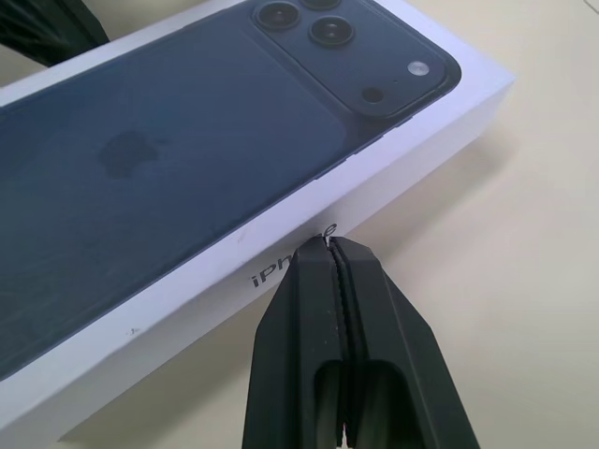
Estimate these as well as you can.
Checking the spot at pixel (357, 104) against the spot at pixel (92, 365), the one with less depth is the spot at pixel (92, 365).
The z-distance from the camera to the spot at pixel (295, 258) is 8.3 centimeters.
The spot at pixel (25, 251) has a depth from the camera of 8.8 centimeters.
